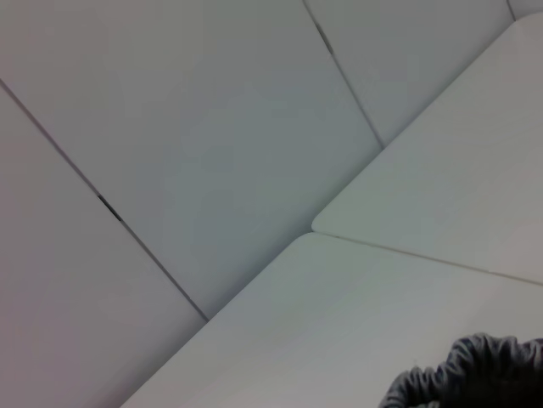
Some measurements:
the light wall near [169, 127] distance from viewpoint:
65.7 cm
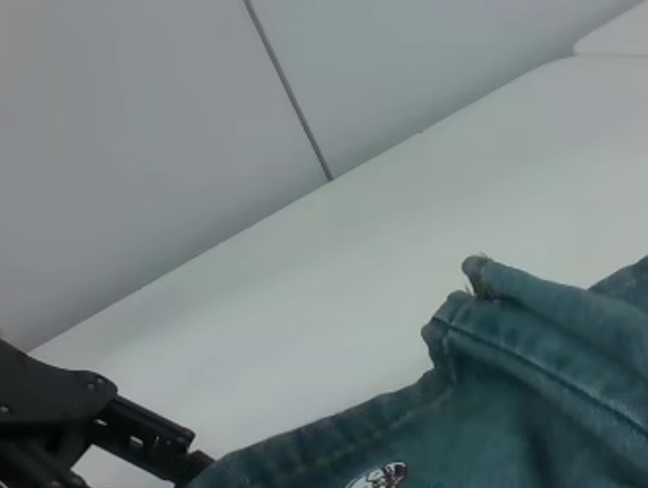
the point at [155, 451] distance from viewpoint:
47.8 cm
